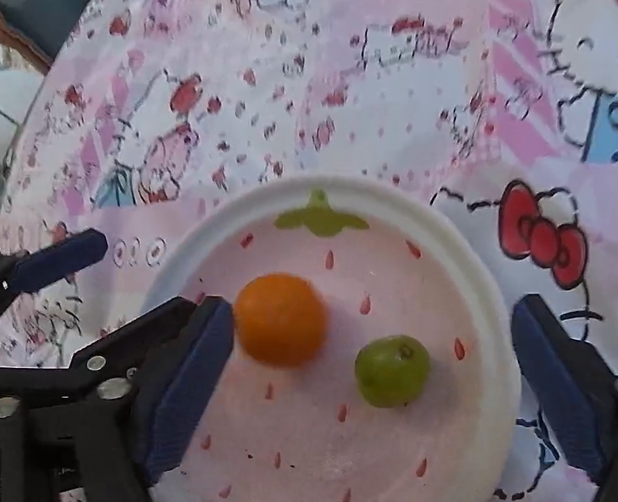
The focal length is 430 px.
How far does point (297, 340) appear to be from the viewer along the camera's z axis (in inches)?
7.15

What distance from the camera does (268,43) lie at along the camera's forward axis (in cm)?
28.8

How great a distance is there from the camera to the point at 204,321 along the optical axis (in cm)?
10.7

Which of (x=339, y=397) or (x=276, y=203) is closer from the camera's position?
(x=339, y=397)

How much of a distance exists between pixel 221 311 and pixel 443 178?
0.120 m

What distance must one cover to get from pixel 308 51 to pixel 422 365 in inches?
8.39

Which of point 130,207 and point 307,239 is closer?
point 307,239

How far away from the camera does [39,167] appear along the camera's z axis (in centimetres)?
35.0

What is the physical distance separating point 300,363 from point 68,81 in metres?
0.372

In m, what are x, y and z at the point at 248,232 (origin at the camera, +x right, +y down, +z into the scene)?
(-0.033, -0.010, 0.233)

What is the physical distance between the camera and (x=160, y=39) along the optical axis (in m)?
0.353

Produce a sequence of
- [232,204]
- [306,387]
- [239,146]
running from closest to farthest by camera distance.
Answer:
[306,387]
[232,204]
[239,146]

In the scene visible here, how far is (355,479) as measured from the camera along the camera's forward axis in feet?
0.577

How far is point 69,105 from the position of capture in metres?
0.361

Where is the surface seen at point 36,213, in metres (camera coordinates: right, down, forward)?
(-0.250, -0.024, 0.333)

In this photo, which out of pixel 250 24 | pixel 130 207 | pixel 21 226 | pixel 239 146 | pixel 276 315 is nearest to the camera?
pixel 276 315

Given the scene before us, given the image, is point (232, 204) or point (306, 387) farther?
point (232, 204)

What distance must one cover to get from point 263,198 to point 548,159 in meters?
0.142

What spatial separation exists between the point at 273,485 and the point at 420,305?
4.61 inches

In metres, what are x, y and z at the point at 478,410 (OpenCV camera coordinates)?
(0.063, 0.064, 0.150)

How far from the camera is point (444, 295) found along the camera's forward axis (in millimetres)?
175

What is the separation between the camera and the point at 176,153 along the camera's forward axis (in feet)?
0.901

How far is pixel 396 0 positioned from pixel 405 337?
218mm
